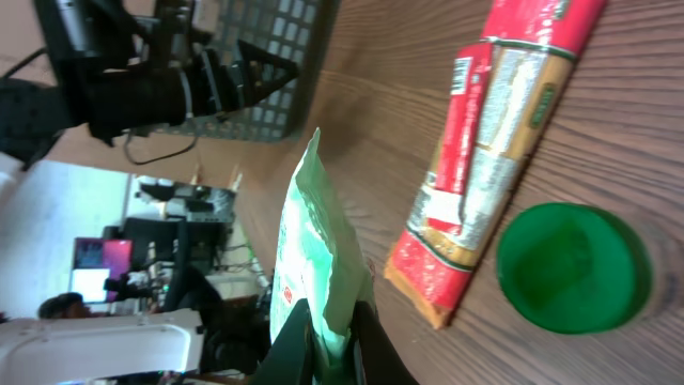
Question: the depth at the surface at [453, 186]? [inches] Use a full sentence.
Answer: Along the camera's viewing axis, the surface at [453, 186] is 11.4 inches out.

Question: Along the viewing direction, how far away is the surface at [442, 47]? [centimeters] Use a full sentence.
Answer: The distance from the camera to the surface at [442, 47] is 37.5 centimeters.

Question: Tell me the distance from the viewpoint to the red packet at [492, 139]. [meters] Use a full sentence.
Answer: The red packet at [492, 139] appears at a camera distance of 0.274 meters.

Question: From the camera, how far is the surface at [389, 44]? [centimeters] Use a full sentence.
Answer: The surface at [389, 44] appears at a camera distance of 45.9 centimeters.

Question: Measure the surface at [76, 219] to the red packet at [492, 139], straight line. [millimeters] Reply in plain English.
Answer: Straight-line distance, the surface at [76, 219] to the red packet at [492, 139]: 4174 millimeters.

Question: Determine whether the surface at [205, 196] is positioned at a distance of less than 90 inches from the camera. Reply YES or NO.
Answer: NO

